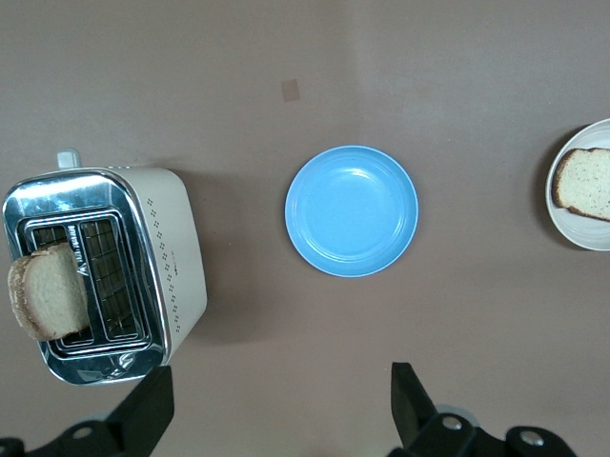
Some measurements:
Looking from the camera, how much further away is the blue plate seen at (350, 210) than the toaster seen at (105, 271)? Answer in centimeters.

15 cm

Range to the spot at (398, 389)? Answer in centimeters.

13 cm

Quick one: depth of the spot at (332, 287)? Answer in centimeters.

60 cm

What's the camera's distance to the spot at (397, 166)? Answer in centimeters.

54 cm

